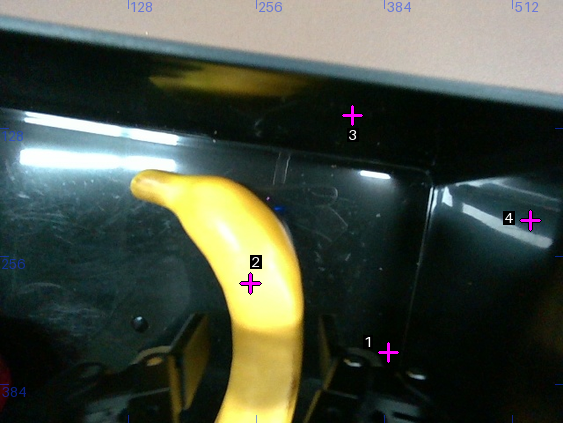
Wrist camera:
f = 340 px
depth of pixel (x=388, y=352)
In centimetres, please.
Approx. 18.9 cm

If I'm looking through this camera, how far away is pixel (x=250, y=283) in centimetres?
Approx. 14.2 cm

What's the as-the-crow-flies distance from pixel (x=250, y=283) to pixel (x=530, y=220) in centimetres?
Approx. 10.7 cm

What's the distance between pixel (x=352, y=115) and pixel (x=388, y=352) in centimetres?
Approx. 13.8 cm

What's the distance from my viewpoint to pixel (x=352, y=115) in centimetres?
Approx. 11.3 cm

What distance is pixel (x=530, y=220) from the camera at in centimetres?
Approx. 11.9 cm

